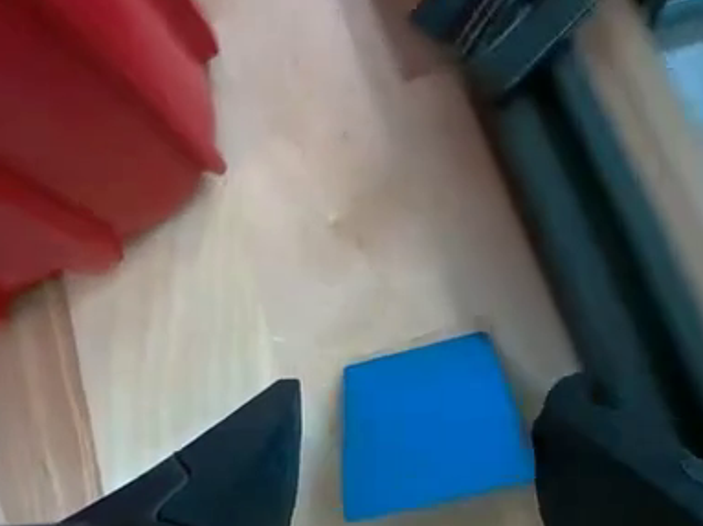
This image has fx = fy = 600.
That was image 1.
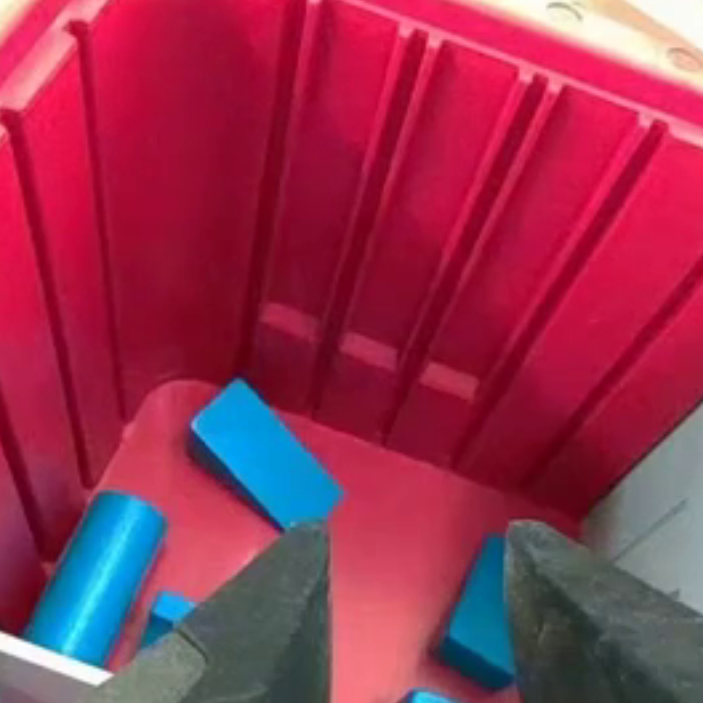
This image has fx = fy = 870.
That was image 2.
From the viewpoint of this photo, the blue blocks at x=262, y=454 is 35 cm away.
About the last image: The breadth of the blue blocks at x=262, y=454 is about 3 cm.
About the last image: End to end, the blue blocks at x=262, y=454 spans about 7 cm.
